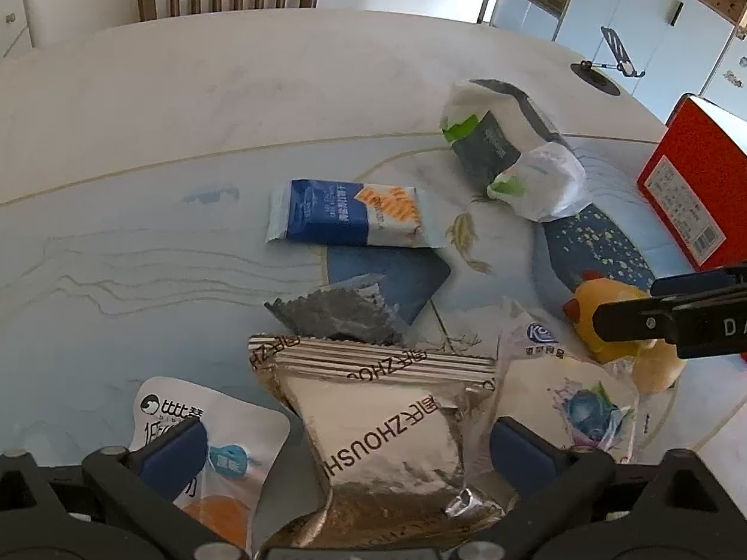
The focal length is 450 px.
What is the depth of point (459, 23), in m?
0.52
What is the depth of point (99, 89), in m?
0.32
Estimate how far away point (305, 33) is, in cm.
42.0
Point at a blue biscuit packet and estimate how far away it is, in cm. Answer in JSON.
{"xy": [309, 211], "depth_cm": 24.2}
